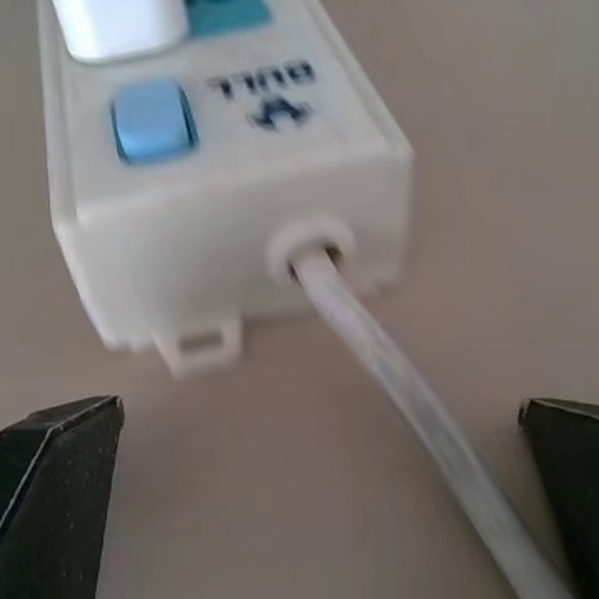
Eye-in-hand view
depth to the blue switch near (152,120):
0.10 metres
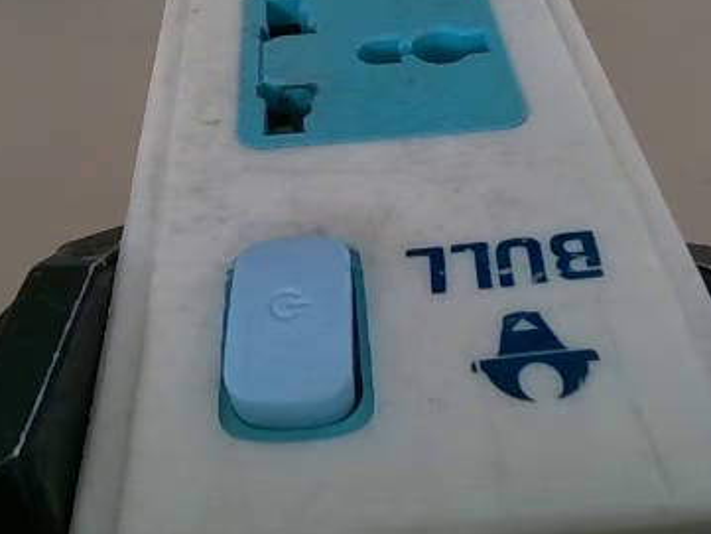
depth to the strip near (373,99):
0.09 metres
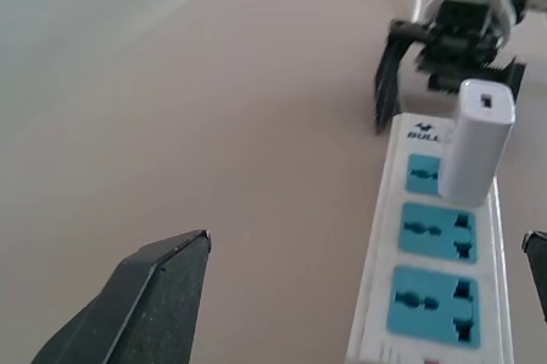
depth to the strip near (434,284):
0.18 metres
